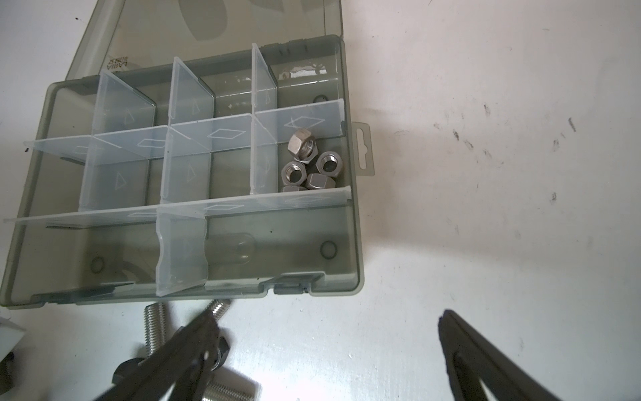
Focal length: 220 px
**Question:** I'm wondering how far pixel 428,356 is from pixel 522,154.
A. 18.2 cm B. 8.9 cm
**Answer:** A

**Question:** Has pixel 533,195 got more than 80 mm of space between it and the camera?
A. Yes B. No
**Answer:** A

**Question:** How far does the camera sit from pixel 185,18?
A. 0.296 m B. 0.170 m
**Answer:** A

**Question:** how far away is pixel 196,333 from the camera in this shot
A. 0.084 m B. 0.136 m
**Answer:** A

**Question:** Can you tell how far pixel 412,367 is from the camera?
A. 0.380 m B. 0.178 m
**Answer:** B

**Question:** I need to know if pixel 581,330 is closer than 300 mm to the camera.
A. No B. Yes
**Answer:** B

